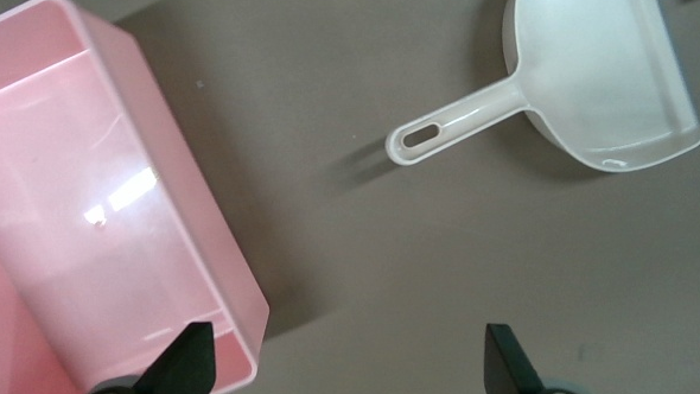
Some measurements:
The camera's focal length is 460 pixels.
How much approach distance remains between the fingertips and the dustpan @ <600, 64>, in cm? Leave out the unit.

27.6

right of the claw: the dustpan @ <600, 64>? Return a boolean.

true

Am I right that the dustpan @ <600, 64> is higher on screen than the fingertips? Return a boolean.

true

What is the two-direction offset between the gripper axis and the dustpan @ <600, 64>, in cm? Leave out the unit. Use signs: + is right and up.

21.7, 14.3

